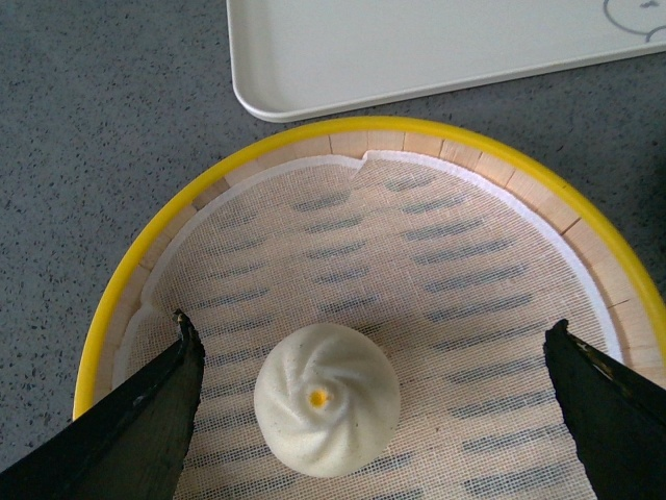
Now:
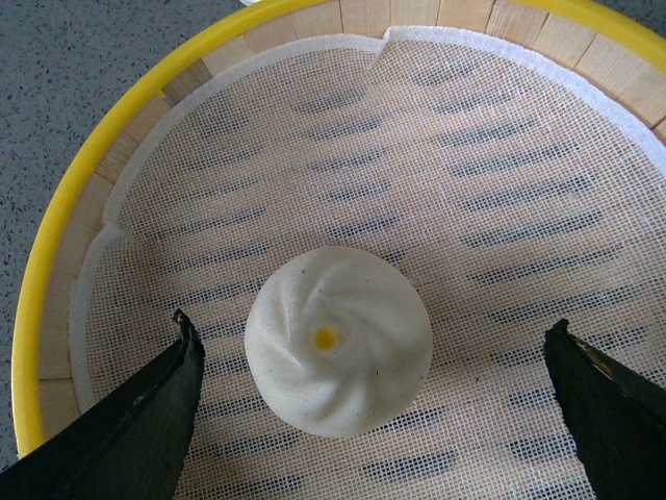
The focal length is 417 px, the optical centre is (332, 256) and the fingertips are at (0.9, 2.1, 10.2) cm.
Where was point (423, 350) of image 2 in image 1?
[393, 406]
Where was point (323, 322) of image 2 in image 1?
[316, 386]
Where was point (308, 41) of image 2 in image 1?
[305, 159]
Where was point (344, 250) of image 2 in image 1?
[332, 327]
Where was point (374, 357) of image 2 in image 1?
[355, 412]
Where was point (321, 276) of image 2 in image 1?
[314, 349]
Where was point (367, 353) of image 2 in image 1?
[349, 410]
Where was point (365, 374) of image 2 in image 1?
[348, 426]
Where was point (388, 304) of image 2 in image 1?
[366, 371]
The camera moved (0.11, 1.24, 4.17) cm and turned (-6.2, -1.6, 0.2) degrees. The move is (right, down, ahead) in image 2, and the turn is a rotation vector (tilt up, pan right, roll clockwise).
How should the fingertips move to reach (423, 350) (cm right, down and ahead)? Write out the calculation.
Same point in image 1: (393, 406)
Lens distortion: small
With the camera's turn undone = (393, 406) rotated by (6.2, 1.6, -0.2) degrees = (403, 357)
Shift in x = 403 − 423 = -20 px
Pixels from centre = 403 − 332 = 71 px
Depth = (focal length × move right − pixels from centre × move ahead) ÷ shift = (417 × 0.11 − 71 × 4.17) ÷ (-20) = (45.87 − 296.07) ÷ (-20) = -250.2 ÷ (-20) = 12.5 cm
Right of the camera = (x − centre x) × depth ÷ focal length = (423 − 332) × 12.5 ÷ 417 = 2.7 cm
Down from the camera = (y − centre y) × depth ÷ focal length = (350 − 256) × 12.5 ÷ 417 = 2.8 cm
From the fingertips = (right, down, depth) − fingertips = (2.7, 2.8, 12.5) − (0.9, 2.1, 10.2) = (1.8, 0.7, 2.3) cm
If I closed now, would that point be between the fingertips? no
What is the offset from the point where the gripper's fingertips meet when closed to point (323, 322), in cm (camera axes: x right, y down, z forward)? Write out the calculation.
Same point in image 1: (316, 386)
Lens distortion: small
With the camera's turn undone = (316, 386) rotated by (6.2, 1.6, -0.2) degrees = (328, 338)
Shift in y = 338 − 322 = 16 px
Pixels from centre = 338 − 256 = 82 px
Depth = (focal length × move down − pixels from centre × move ahead) ÷ shift = (417 × 1.24 − 82 × 4.17) ÷ 16 = (517.08 − 341.94) ÷ 16 = 175.14 ÷ 16 = 10.9 cm
Right of the camera = (x − centre x) × depth ÷ focal length = (323 − 332) × 10.9 ÷ 417 = -0.2 cm
Down from the camera = (y − centre y) × depth ÷ focal length = (322 − 256) × 10.9 ÷ 417 = 1.7 cm
From the fingertips = (right, down, depth) − fingertips = (-0.2, 1.7, 10.9) − (0.9, 2.1, 10.2) = (-1.1, -0.4, 0.7) cm
If I closed now, would that point be between the fingertips? maybe
